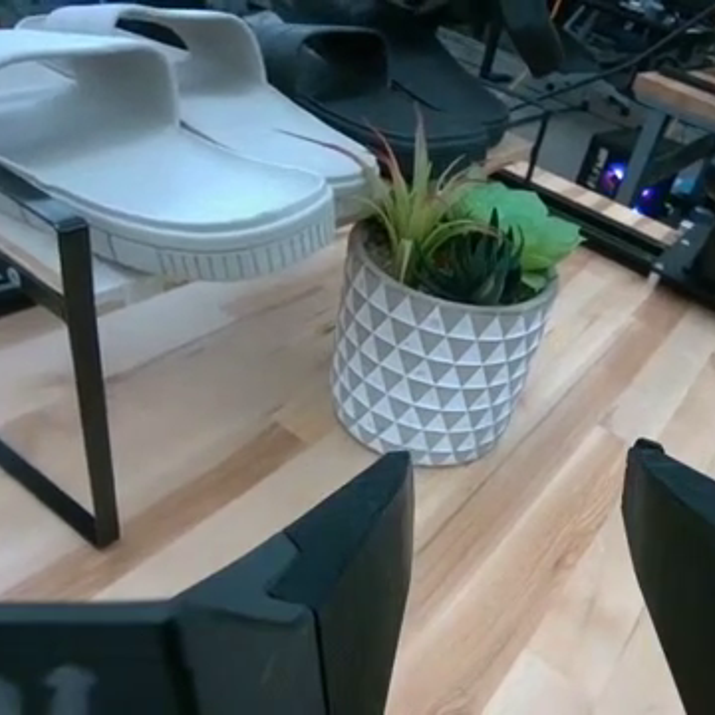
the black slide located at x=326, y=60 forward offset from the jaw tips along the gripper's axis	36.9 cm
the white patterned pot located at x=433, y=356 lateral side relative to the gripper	Left
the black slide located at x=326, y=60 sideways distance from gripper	Left by 9.6 cm
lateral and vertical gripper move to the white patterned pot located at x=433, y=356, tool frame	Left by 2.3 cm / down by 6.6 cm
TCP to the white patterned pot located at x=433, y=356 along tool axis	25.1 cm
